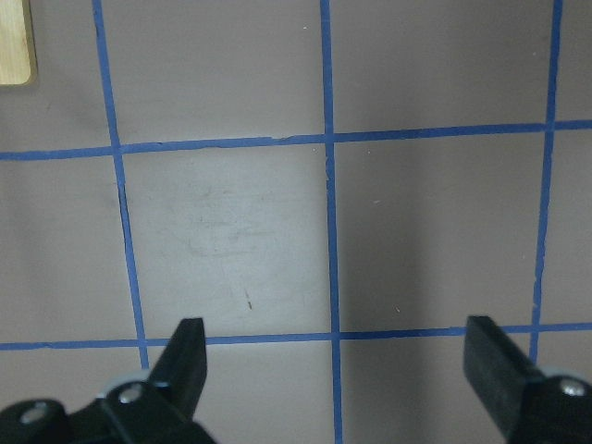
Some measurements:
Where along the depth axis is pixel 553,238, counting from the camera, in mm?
487 mm.
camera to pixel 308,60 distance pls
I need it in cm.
46.4 cm.
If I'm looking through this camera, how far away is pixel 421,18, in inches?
18.0 in.
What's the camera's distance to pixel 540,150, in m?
0.474 m.
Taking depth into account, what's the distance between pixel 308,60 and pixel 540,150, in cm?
27.5 cm.
